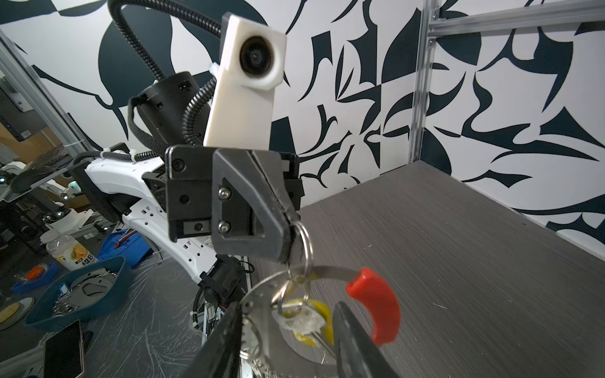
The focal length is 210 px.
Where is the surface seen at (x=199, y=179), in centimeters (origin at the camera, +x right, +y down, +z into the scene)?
(-5.9, -0.7, 14.1)

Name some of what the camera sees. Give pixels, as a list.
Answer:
- yellow tag [323, 312]
- small wire ring [302, 243]
- red sleeve [376, 304]
- key [304, 318]

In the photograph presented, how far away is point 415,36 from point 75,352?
4.005 feet

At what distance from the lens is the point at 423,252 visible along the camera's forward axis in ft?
1.724

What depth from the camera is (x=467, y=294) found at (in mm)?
433

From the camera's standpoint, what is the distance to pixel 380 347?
0.399 meters

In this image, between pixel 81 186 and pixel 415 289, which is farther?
pixel 415 289

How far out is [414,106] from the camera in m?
0.764

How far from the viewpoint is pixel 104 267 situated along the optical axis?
27.04 inches

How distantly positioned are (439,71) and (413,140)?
23.2 centimetres

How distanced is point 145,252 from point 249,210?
31.03 inches

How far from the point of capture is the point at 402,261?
0.520m

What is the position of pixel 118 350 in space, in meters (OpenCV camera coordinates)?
(-0.411, 0.361, 0.509)

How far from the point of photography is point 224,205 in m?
0.133

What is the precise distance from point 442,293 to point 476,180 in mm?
409

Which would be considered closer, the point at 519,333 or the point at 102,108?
the point at 519,333

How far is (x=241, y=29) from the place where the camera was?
0.115 m
